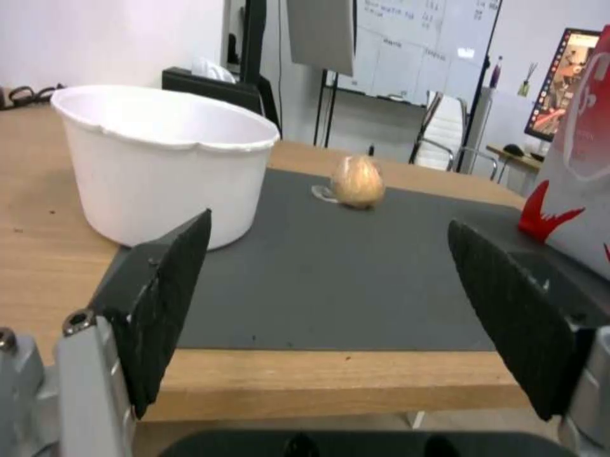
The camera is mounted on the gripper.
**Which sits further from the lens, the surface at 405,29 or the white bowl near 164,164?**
The surface at 405,29, it's more distant.

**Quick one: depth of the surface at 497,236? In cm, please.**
Roughly 55.2 centimeters from the viewpoint.

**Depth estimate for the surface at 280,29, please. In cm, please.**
It's 265.6 centimeters away.

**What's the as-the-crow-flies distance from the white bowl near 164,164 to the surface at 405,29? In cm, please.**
I get 296.3 centimeters.

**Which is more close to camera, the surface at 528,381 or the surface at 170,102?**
The surface at 528,381 is nearer.

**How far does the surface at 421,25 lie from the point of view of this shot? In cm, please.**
It's roughly 273.6 centimeters from the lens.

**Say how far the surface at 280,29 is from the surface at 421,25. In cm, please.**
Close to 125.6 centimeters.

